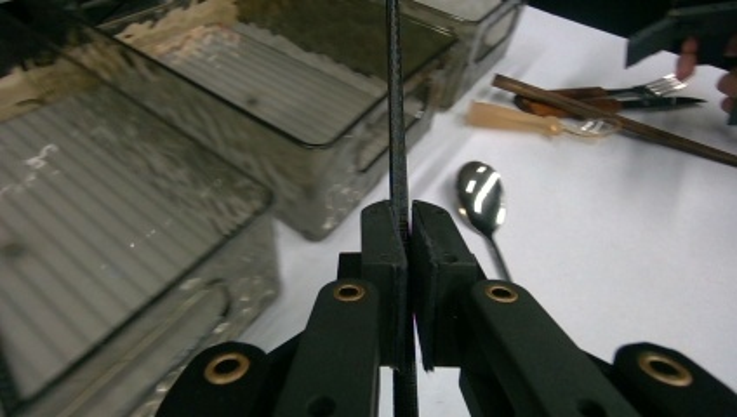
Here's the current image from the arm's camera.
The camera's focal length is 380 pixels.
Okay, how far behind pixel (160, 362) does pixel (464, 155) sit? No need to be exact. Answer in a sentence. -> That's about 15 cm.
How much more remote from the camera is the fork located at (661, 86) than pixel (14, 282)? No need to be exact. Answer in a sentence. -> The gap is 19 cm.
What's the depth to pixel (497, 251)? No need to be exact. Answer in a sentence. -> Its depth is about 24 cm.
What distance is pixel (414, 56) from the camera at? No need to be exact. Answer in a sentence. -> That's 30 cm.
